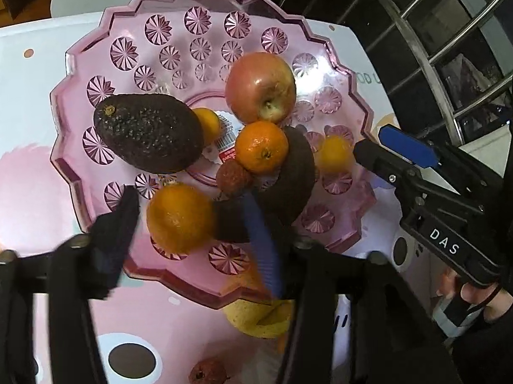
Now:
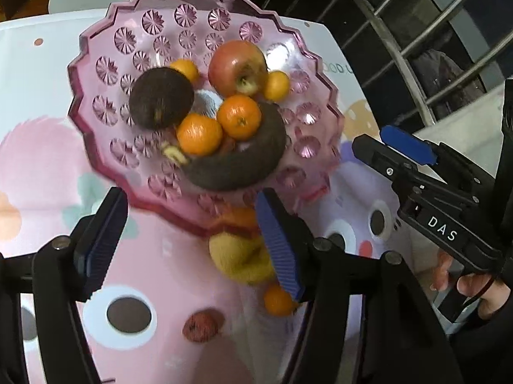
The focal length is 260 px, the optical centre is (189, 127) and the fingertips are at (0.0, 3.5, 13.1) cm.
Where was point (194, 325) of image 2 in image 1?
[201, 374]
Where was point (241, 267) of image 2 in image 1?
[257, 325]
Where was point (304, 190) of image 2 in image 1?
[331, 236]
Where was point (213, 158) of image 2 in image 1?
[230, 202]
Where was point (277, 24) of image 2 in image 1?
[306, 31]
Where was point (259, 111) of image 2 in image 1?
[285, 141]
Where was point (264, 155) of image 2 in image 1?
[290, 194]
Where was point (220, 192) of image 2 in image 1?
[237, 242]
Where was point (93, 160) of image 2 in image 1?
[82, 215]
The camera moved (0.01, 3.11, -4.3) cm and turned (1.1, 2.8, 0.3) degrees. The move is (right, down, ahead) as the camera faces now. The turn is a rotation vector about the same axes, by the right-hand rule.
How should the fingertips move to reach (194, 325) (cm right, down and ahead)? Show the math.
In image 1: (201, 374)
Lens distortion: too large to triangulate
Depth by eye ≈ 17.9 cm
Right of the camera ≈ 0.5 cm
Down from the camera ≈ 17.4 cm
From the fingertips = (right, down, depth) - fingertips = (0.5, 17.4, 17.9) - (0.0, 3.5, 13.1) = (0.5, 13.9, 4.8) cm
Would closing now pinch that exact spot? no
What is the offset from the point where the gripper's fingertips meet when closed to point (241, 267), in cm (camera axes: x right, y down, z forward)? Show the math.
In image 1: (257, 325)
Lens distortion: too large to triangulate
Depth by eye ≈ 18.4 cm
Right of the camera ≈ 4.2 cm
Down from the camera ≈ 11.2 cm
From the fingertips = (right, down, depth) - fingertips = (4.2, 11.2, 18.4) - (0.0, 3.5, 13.1) = (4.2, 7.7, 5.3) cm
Would closing now pinch that exact spot? no
